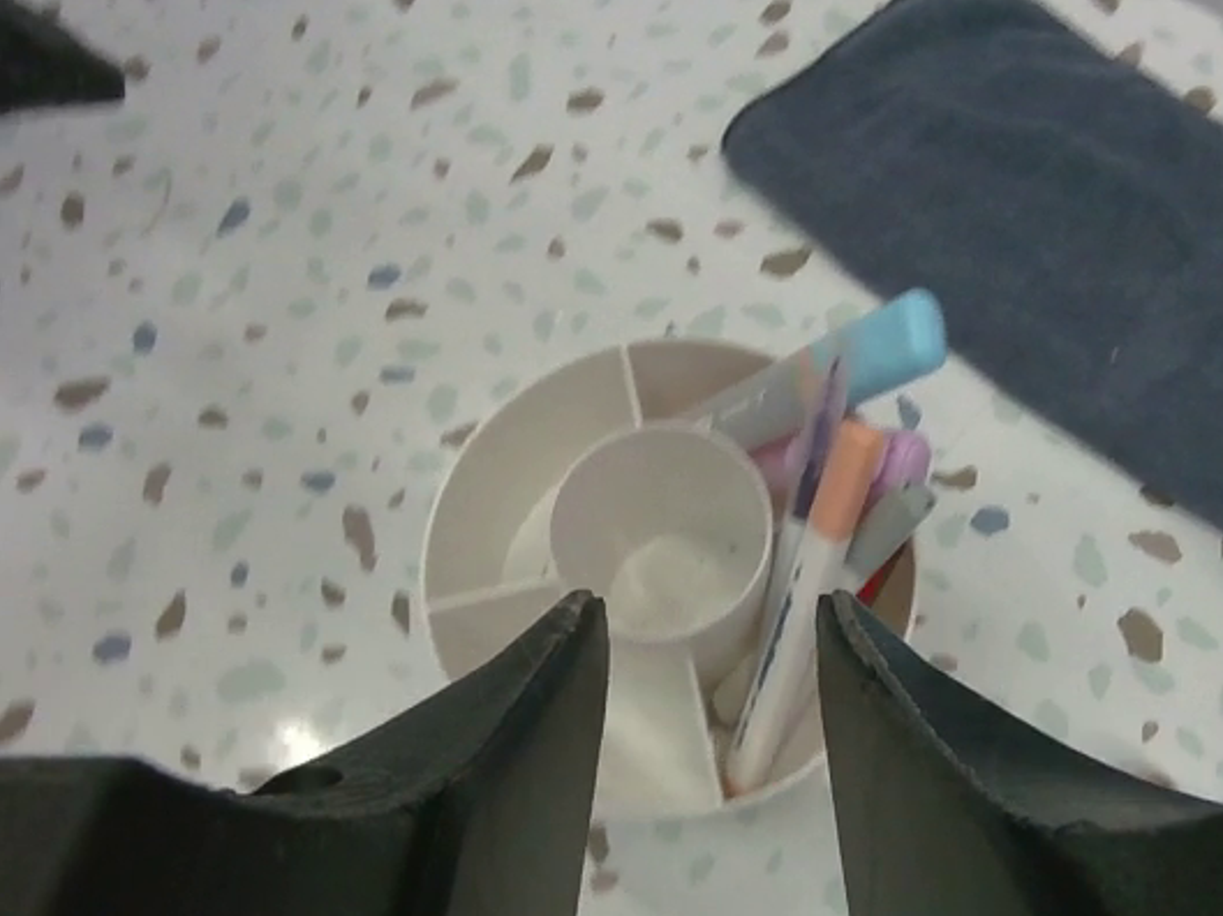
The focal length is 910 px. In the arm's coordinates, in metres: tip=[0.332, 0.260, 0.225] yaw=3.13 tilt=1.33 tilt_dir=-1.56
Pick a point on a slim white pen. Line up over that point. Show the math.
Slim white pen: pixel (787, 648)
Spot straight below the gripper: (741, 747)
Gap right in the image ≈ 0.014 m
Gap up in the image ≈ 0.024 m
Image right, in the arm's axes = (cos(yaw), sin(yaw)) = (cos(3.13), sin(3.13)) = (-1.000, 0.012)
Image up, in the arm's axes = (-sin(yaw), cos(yaw)) = (-0.012, -1.000)
Move = gap right * image right + gap up * image up = 0.014 * (-1.000, 0.012) + 0.024 * (-0.012, -1.000) = (-0.014, -0.024) m
New position = tip + move = (0.332, 0.260) + (-0.014, -0.024) = (0.318, 0.236) m
Distance to move = sqrt((-0.014)^2 + (-0.024)^2) = 0.028 m
Already lined up (within 0.02 m)? 0.028 >= 0.02, so no
